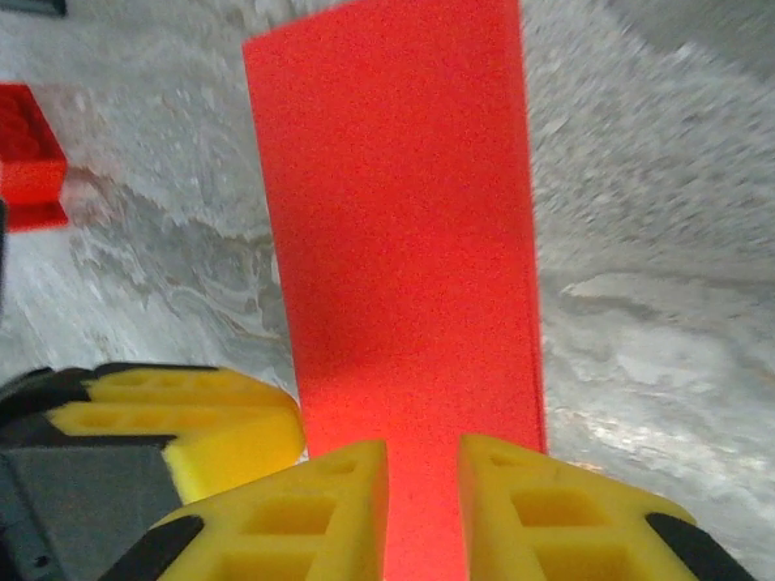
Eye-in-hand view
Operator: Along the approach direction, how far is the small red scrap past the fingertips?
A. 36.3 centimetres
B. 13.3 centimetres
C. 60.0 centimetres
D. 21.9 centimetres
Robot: D
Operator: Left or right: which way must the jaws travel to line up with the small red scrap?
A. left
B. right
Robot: A
